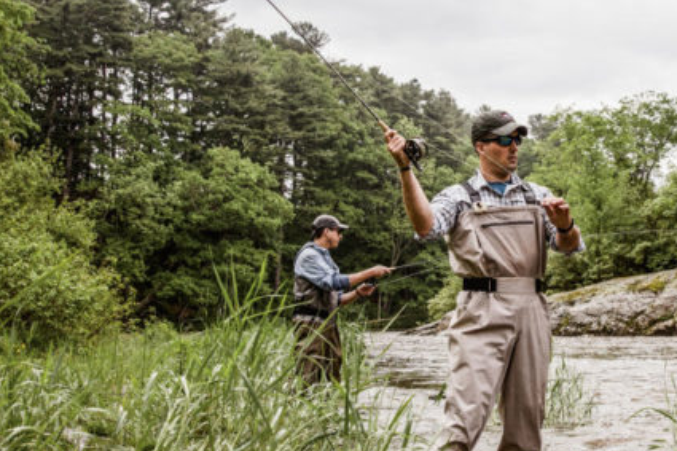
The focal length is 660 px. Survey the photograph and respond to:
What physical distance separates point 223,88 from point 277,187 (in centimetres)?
691

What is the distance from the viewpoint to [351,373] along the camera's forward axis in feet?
11.1

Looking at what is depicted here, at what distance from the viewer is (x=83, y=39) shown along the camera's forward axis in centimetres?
4216

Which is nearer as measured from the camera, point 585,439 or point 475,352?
point 475,352

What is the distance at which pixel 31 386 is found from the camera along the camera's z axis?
4057 millimetres

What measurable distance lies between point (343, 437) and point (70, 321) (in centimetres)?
1181

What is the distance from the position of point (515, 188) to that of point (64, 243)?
19491mm

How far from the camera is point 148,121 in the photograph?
128 feet

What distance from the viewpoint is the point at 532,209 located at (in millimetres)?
3782

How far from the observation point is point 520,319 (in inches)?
146

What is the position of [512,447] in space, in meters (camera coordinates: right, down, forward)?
(1.09, 1.38, 3.99)

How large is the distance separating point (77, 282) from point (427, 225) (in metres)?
12.3

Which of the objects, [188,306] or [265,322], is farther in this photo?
[188,306]

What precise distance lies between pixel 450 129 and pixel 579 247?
5816cm

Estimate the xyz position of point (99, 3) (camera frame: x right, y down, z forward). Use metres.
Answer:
(-13.23, -12.94, 42.69)

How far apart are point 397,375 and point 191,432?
710 cm

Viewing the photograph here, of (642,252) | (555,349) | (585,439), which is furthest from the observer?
(642,252)

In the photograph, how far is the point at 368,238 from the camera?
46068mm

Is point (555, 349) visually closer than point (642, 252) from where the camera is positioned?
Yes

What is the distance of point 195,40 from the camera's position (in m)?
46.7

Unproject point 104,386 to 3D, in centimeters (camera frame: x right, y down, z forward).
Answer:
(-137, 99, 455)

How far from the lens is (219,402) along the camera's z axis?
325 cm

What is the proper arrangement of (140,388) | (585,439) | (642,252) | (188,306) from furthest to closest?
(188,306) → (642,252) → (585,439) → (140,388)
